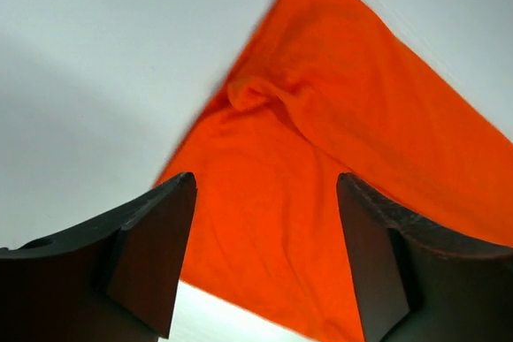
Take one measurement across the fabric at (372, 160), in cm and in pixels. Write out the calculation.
Physical size ~ 30.1 cm
Edges: (236, 303), (446, 83)
Apparent size = sqrt((446 - 236)**2 + (303 - 83)**2) = 304 px
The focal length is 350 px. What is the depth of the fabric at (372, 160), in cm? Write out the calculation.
Depth = focal length * physical size / apparent size = 350 * 30.1 / 304 = 34.7 cm
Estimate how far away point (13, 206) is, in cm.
27.3
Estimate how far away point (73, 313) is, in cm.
6.3
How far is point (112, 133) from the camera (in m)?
0.28
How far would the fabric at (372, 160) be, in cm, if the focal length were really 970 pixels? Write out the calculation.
Depth = focal length * physical size / apparent size = 970 * 30.1 / 304 = 96.0 cm
